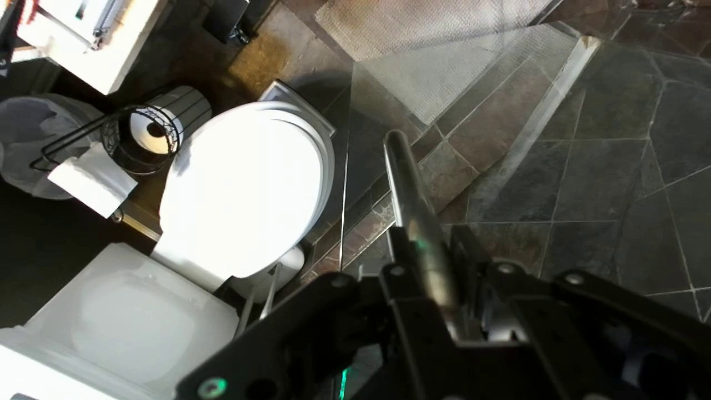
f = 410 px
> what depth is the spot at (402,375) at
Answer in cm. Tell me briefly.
The spot at (402,375) has a depth from the camera of 8.6 cm.
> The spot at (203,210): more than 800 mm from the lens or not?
Yes
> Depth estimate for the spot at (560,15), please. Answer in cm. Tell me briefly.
The estimated depth of the spot at (560,15) from the camera is 110.4 cm.
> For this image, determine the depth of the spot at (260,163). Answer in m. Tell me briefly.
Looking through the camera, the spot at (260,163) is about 0.950 m away.
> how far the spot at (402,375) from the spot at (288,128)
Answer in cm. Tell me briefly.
The real-world distance between the spot at (402,375) and the spot at (288,128) is approximately 86.7 cm.
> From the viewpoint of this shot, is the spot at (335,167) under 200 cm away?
Yes
